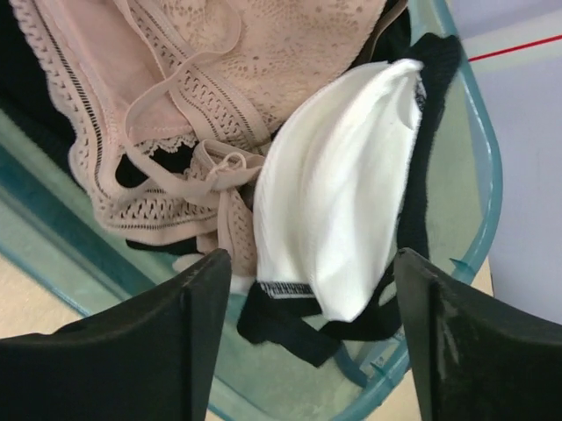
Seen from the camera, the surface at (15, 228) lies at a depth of 141mm.
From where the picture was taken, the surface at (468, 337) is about 75mm away.
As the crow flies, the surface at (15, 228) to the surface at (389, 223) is 152mm.
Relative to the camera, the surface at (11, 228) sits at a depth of 141mm.
